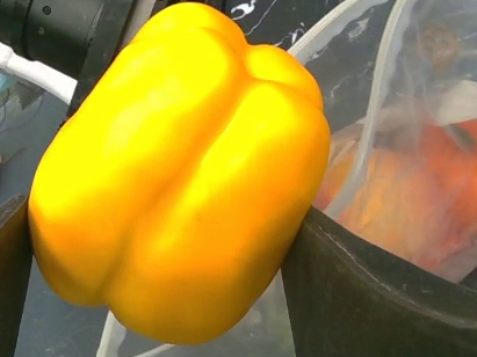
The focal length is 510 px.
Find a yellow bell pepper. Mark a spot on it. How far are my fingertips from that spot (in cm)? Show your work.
Where the fingertips would meet: pixel (158, 203), depth ≈ 14.9 cm
Yellow bell pepper: pixel (186, 159), depth ≈ 11.5 cm
Ahead = object depth − fingertip depth = 11.5 − 14.9 = -3.4 cm
Right of the fingertips ≈ 0.7 cm
Down from the fingertips ≈ -1.4 cm
Total distance = √(ahead² + right² + down²) = √((-3.4)² + 0.7² + (-1.4)²) = 3.7 cm
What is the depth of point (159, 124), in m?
0.114
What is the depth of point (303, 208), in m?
0.123
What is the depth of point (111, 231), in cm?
11.7
